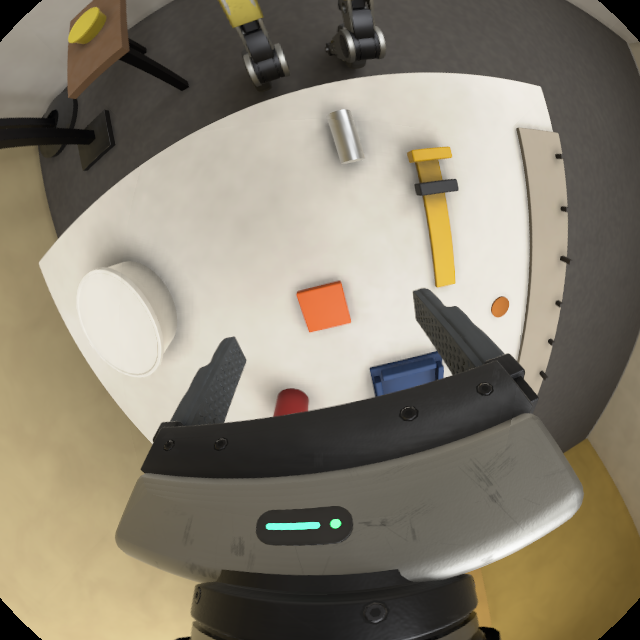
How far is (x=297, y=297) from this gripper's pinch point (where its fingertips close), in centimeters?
18.1

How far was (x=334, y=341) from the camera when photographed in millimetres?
371

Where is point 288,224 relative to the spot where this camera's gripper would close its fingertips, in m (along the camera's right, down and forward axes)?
(-0.041, -0.121, 0.142)

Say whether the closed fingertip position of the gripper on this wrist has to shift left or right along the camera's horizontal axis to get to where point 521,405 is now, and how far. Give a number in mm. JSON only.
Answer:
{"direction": "right", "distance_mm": 44}

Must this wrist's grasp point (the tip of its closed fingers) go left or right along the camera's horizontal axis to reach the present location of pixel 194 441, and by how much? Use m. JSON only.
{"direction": "left", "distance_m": 0.040}

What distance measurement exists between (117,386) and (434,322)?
645 millimetres

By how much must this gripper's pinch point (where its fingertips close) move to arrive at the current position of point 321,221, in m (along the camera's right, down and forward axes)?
(-0.001, -0.123, 0.139)

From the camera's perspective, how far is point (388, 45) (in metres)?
0.589

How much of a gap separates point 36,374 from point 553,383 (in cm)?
353.2

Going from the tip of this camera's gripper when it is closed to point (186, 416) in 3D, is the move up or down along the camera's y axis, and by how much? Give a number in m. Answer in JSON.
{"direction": "down", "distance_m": 0.037}

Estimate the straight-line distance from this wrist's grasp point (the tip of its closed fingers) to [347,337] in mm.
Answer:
219

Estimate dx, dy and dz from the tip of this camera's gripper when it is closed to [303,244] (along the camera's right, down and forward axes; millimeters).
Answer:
(-23, -98, 153)

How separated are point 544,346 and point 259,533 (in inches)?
21.80

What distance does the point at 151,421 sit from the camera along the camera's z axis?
1.641ft

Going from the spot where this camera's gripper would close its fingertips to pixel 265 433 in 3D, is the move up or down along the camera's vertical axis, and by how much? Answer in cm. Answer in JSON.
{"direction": "down", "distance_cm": 2.5}

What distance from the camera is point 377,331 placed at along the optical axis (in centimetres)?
36.1

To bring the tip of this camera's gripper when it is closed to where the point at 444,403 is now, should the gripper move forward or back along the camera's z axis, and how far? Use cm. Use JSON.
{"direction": "back", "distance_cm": 9.8}

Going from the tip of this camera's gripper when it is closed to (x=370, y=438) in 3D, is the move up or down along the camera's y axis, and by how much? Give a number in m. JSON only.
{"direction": "down", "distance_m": 0.022}

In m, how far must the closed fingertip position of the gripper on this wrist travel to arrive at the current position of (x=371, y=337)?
0.227

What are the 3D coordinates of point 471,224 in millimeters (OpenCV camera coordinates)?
(201, -127, 282)
